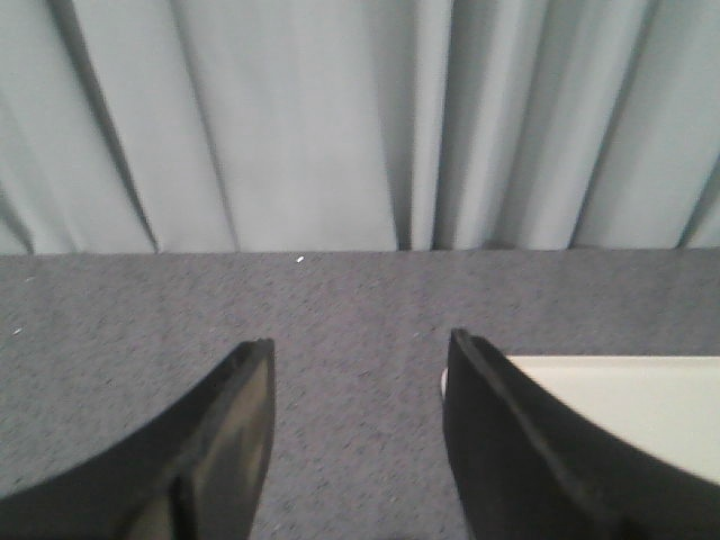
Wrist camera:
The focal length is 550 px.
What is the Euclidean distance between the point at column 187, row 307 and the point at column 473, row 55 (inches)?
The distance separating the point at column 187, row 307 and the point at column 473, row 55 is roughly 15 in.
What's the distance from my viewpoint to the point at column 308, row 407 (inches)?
The point at column 308, row 407 sits 19 in from the camera.
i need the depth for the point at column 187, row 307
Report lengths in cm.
From where the picture was taken, the point at column 187, row 307 is about 58 cm away.
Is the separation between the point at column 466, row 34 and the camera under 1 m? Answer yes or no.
Yes
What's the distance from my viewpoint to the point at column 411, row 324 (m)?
Looking through the camera, the point at column 411, row 324 is about 0.57 m away.
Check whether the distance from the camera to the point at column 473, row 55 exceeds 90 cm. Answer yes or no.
No
